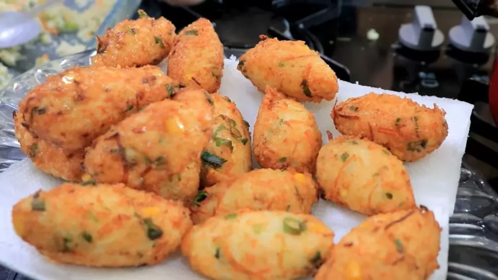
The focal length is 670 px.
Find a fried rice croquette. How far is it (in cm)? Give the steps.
Pixel: (101, 225)
Edges: (12, 219), (186, 229)
Size in the image = √((186 - 12)² + (229 - 219)²) = 174 px
Real size ≈ 7.7 cm
Depth = focal length × real size / size in the image = 670 × 7.7 / 174 = 29.6 cm
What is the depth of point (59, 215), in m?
0.289
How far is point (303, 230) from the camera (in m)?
0.294
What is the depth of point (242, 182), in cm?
32.0
